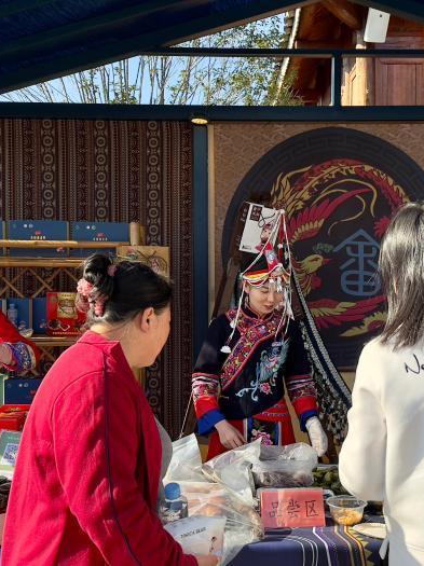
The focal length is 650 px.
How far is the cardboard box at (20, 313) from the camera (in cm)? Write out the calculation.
Endpoints: (20, 297), (20, 329)
Physical size ≈ 18.2 cm
Apparent size = 329 - 297 = 32 px
Distance from the camera = focal length * physical size / apparent size = 650 * 18.2 / 32 = 369.7 cm
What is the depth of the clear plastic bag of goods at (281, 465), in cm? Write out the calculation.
Endpoints: (252, 465), (317, 465)
Physical size ≈ 21.0 cm
Apparent size = 317 - 252 = 65 px
Distance from the camera = focal length * physical size / apparent size = 650 * 21.0 / 65 = 210.0 cm
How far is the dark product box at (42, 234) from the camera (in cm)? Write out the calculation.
Endpoints: (7, 237), (68, 237)
Physical size ≈ 34.1 cm
Apparent size = 68 - 7 = 61 px
Distance from the camera = focal length * physical size / apparent size = 650 * 34.1 / 61 = 363.4 cm
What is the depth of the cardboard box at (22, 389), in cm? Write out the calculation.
Endpoints: (4, 383), (40, 383)
Physical size ≈ 20.2 cm
Apparent size = 40 - 4 = 36 px
Distance from the camera = focal length * physical size / apparent size = 650 * 20.2 / 36 = 364.7 cm
